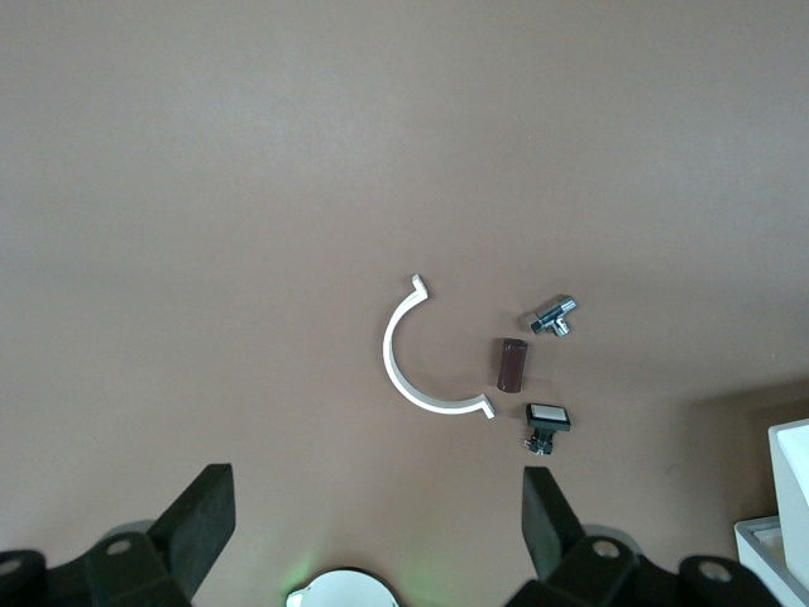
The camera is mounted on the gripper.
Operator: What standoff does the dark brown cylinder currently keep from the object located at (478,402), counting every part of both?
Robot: 2.0 cm.
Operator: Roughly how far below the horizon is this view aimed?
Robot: 75°.
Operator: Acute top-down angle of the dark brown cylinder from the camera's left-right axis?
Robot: 84°.
